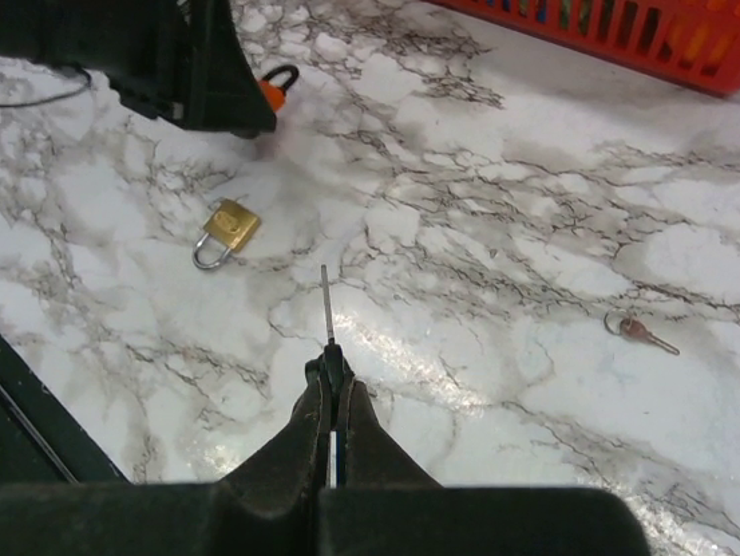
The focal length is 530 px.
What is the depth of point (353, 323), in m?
0.36
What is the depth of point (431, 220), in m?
0.37
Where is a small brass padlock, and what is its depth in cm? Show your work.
Location: (228, 228)
Edge pixels: (200, 268), (244, 207)
Apparent size = √((244 − 200)² + (268 − 207)²) = 75 px
True size ≈ 5.8 cm
Distance = focal length × true size / apparent size = 530 × 5.8 / 75 = 41.0 cm
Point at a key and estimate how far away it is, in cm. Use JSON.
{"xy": [638, 331], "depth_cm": 30.9}
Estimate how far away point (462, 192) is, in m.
0.37
